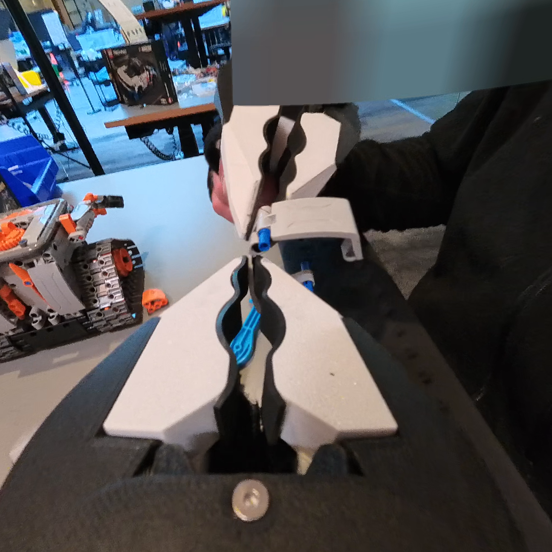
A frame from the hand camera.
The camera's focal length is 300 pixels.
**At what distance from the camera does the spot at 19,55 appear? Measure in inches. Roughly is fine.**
123

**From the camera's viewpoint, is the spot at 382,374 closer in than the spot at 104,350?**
yes

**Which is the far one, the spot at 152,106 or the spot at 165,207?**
spot at 152,106

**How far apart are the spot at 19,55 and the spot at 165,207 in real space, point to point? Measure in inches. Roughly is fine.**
168

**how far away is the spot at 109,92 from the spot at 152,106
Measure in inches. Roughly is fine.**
159

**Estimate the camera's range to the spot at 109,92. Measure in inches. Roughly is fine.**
182

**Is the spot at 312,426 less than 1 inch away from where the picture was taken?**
no

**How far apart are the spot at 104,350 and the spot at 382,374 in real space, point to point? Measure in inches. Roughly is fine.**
12

